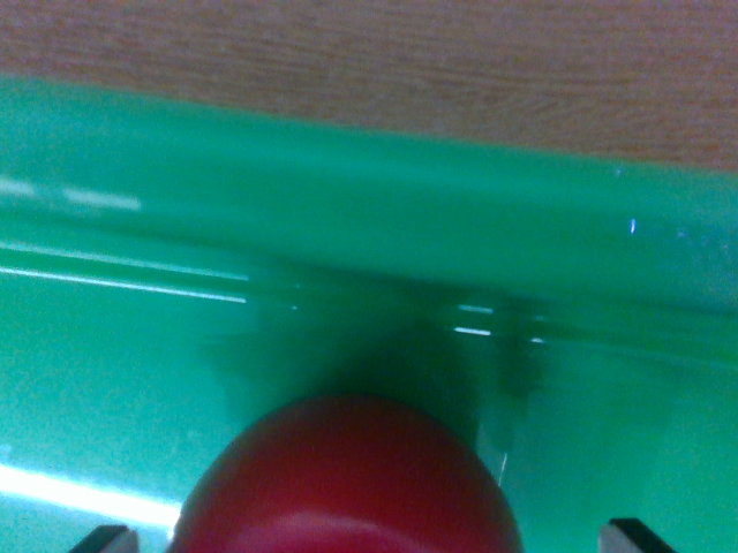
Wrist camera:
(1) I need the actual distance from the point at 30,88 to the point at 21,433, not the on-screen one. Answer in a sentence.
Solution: The estimated distance from the point at 21,433 to the point at 30,88 is 9.3 centimetres.
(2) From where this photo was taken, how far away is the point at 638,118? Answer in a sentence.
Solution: The camera sees the point at 638,118 at a depth of 18.7 centimetres.
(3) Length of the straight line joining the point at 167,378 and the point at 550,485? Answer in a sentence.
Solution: The estimated distance from the point at 550,485 to the point at 167,378 is 10.8 centimetres.
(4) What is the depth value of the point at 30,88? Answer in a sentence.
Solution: Judging by eye, the point at 30,88 is 18.7 centimetres from the camera.
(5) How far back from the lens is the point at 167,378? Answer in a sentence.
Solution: The distance between the lens and the point at 167,378 is 19.1 centimetres.
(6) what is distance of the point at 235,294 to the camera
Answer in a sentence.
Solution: In this image, the depth of the point at 235,294 is roughly 18.9 centimetres.
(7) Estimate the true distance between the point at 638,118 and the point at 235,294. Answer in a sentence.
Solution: The distance of the point at 638,118 from the point at 235,294 is about 11.6 centimetres.
